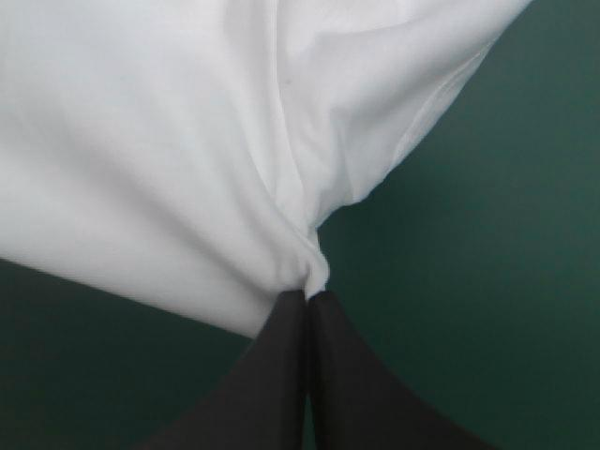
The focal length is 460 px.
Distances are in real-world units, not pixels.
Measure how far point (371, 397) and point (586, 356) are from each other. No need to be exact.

Approximately 18 centimeters.

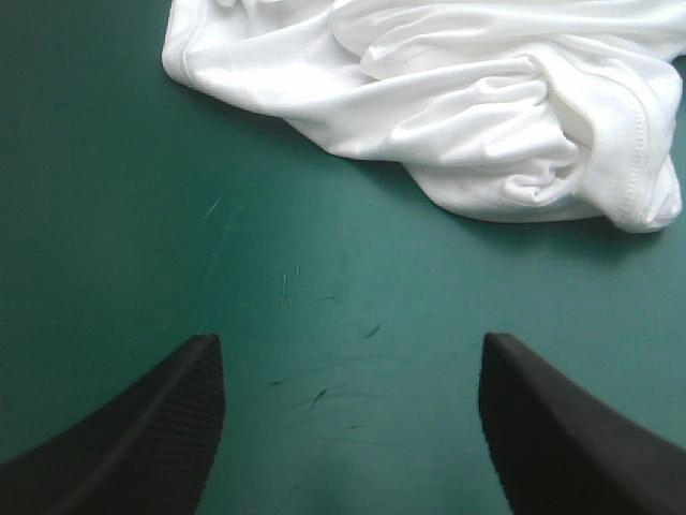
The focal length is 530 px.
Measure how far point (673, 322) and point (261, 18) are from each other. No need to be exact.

Approximately 27 centimeters.

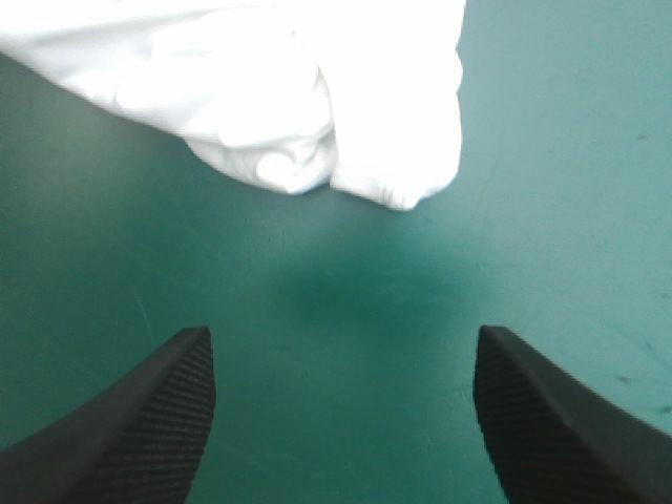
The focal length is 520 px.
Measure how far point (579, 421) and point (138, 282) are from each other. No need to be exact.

Approximately 18 centimeters.

